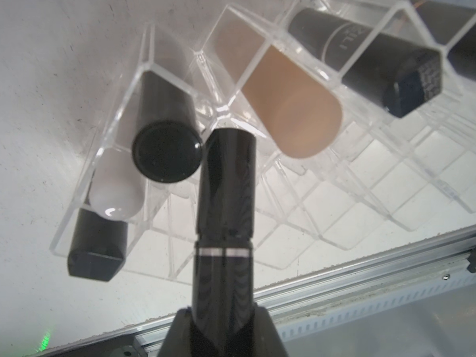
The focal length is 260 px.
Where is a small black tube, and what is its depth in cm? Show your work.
Location: (98, 243)
Edges: (72, 241), (125, 253)
Apparent size = sqrt((125 - 72)**2 + (253 - 241)**2) = 54 px
True size ~ 2.1 cm
Depth = focal length * true size / apparent size = 260 * 2.1 / 54 = 10.1 cm
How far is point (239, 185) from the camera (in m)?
0.094
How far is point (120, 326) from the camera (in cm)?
27.3
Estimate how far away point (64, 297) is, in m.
0.233
